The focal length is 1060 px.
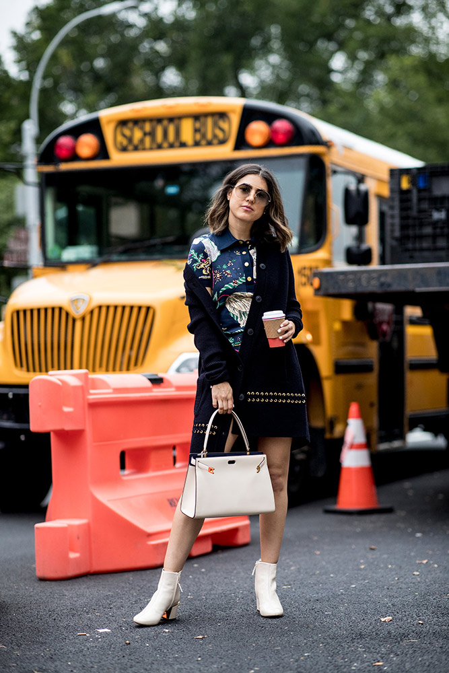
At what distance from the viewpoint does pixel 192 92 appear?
34344 millimetres

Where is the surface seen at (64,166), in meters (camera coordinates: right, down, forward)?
(-1.27, -1.36, 8.44)

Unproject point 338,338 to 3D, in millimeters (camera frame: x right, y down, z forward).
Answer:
(869, 13, 8078)

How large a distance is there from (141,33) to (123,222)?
2814 cm

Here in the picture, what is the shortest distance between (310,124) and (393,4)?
29.2 m

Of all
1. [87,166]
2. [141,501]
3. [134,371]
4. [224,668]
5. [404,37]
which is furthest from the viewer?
[404,37]

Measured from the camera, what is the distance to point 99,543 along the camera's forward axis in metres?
5.35

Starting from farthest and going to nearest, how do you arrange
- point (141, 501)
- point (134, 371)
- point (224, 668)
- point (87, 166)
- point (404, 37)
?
point (404, 37)
point (87, 166)
point (134, 371)
point (141, 501)
point (224, 668)

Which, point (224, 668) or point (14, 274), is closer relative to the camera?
point (224, 668)

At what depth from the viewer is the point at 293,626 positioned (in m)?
4.18

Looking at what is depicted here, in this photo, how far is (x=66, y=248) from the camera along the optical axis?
8414 mm

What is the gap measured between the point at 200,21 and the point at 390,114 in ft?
37.4

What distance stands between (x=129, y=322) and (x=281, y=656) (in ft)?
11.9

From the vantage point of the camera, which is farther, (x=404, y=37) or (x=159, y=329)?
(x=404, y=37)

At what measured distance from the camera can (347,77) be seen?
3509cm

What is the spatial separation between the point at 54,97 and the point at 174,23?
6.06 m

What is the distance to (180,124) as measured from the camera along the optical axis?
318 inches

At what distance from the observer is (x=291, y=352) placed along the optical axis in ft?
14.3

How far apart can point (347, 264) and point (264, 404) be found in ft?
13.0

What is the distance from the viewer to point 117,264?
8.10 m

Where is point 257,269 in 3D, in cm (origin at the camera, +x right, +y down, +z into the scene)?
(13, -27, 431)

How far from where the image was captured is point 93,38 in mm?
34250
